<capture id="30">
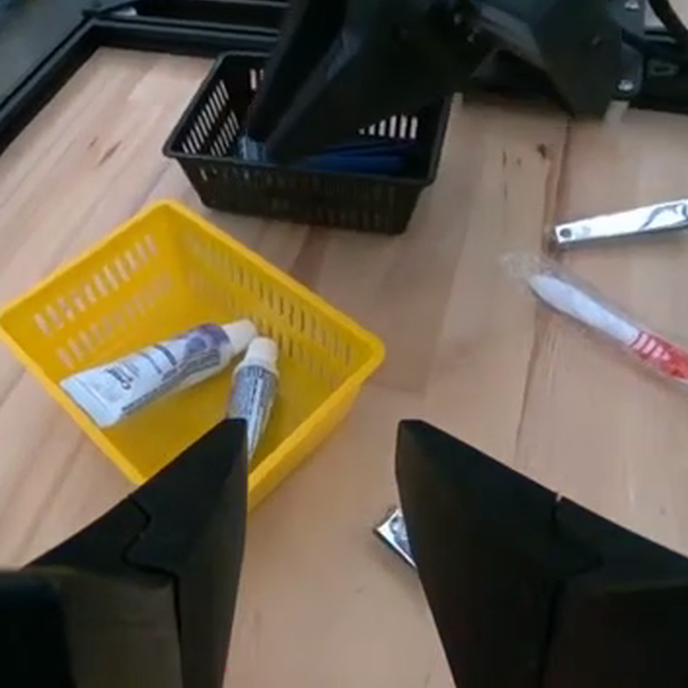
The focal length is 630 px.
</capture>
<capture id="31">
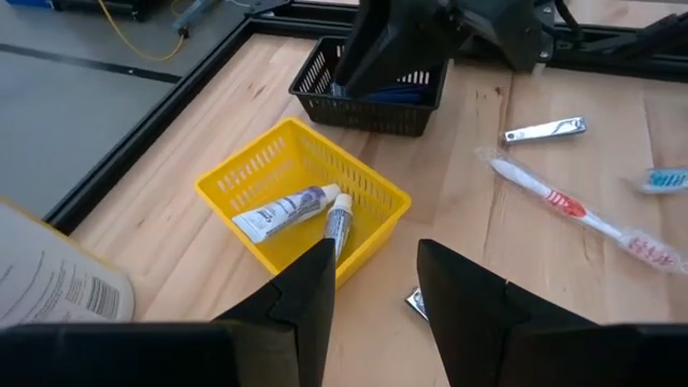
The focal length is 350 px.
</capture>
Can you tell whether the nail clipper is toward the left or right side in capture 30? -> Right.
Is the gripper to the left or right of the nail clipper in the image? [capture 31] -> Left.
